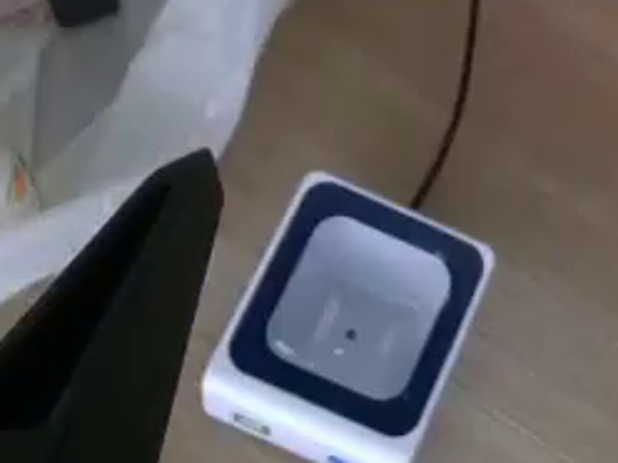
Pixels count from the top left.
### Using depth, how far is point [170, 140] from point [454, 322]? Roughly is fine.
Roughly 16 cm.

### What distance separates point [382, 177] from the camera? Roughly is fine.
Roughly 44 cm.

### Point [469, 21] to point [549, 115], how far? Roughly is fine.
Roughly 7 cm.

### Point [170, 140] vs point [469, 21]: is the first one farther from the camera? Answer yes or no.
No.

